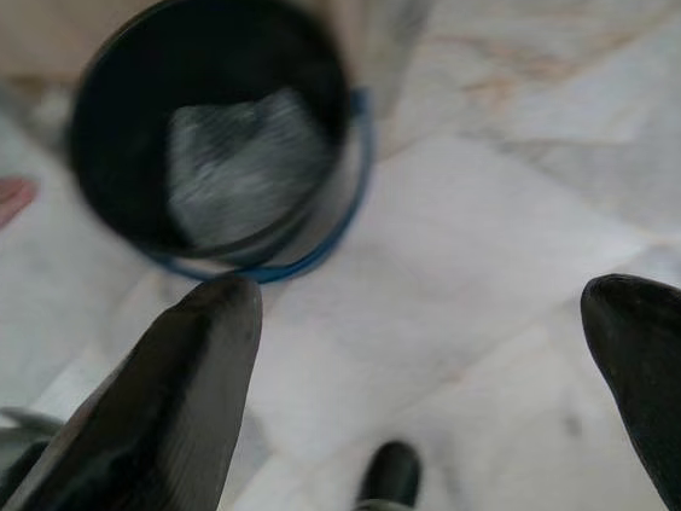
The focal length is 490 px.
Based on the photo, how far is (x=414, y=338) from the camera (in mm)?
648

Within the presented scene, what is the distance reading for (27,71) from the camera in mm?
838

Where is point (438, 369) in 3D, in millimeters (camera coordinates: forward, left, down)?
(638, -129, 149)

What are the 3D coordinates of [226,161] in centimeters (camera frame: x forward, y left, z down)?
(60.8, 14.2, -11.7)

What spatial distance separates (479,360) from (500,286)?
0.331 feet

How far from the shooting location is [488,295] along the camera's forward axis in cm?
64.5

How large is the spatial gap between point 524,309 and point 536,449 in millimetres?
176

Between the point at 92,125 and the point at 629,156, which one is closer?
the point at 92,125

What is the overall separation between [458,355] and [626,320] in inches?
22.73

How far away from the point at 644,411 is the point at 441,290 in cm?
58.1

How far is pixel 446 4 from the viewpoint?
76.5cm

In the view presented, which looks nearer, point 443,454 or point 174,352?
point 174,352

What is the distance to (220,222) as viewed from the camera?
59.9 centimetres

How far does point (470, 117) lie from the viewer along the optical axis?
2.275 feet

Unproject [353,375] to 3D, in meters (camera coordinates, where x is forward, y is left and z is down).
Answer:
(0.651, -0.016, 0.159)

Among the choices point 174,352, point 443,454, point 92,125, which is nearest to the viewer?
point 174,352

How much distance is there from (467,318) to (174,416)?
61.6cm

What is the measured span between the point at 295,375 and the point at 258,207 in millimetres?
233

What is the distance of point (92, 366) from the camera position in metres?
0.712

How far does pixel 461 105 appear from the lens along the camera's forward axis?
2.298 feet

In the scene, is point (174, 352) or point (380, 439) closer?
point (174, 352)

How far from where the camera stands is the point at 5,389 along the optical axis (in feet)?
2.393

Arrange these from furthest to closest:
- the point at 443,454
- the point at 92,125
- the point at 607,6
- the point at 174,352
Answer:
the point at 607,6, the point at 443,454, the point at 92,125, the point at 174,352
